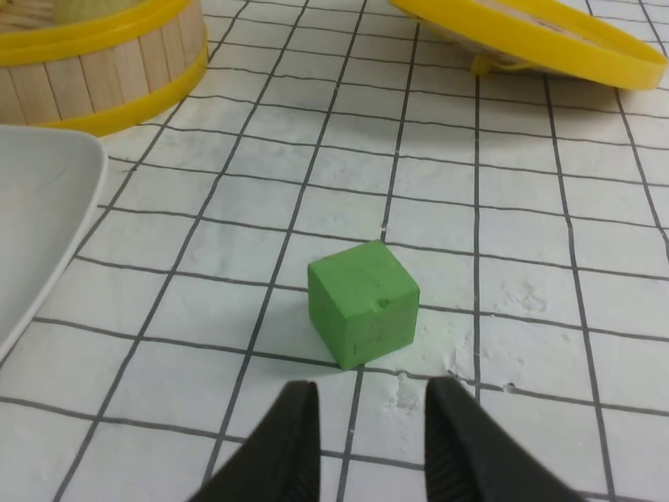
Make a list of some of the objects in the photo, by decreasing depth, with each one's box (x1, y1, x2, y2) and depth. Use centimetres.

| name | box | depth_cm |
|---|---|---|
| yellow round lid | [391, 0, 669, 90] | 33.7 |
| green cube | [307, 241, 420, 370] | 24.1 |

